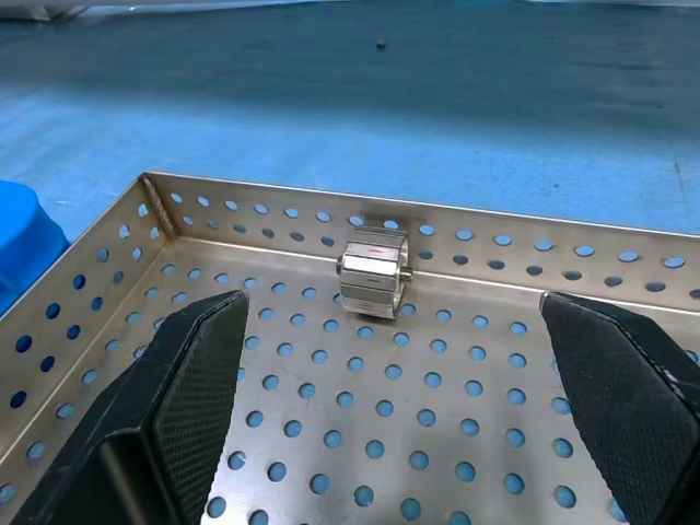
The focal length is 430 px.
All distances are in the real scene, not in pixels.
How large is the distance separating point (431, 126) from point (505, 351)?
165 mm

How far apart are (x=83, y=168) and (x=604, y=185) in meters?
0.312

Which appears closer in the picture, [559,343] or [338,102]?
[559,343]

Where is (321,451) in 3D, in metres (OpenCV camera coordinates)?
(-0.008, 0.062, 0.144)

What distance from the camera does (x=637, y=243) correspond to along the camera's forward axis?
15.3 cm

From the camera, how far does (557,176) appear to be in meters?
0.231

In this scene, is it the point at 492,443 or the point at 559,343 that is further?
the point at 492,443

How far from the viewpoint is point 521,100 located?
0.941 feet

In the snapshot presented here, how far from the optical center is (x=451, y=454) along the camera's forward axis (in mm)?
140

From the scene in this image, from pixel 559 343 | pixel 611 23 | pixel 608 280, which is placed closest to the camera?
pixel 559 343

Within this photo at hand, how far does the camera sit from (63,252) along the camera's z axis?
0.542ft

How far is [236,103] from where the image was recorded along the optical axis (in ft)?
1.052

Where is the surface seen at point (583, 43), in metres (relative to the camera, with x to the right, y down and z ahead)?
(0.190, -0.178, 0.336)

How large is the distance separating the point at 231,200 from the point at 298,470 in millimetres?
115

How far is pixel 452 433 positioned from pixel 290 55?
0.343 metres

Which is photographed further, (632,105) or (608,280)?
(632,105)

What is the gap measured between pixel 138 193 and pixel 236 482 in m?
0.131

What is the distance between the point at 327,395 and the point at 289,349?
0.087 feet

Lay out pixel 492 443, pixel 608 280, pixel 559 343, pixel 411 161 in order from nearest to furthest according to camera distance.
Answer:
pixel 559 343, pixel 492 443, pixel 608 280, pixel 411 161

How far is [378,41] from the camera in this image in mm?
368

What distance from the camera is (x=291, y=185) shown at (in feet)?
0.811

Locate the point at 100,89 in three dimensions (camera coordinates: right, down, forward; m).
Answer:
(-0.213, -0.154, 0.366)

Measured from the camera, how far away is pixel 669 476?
6.1cm
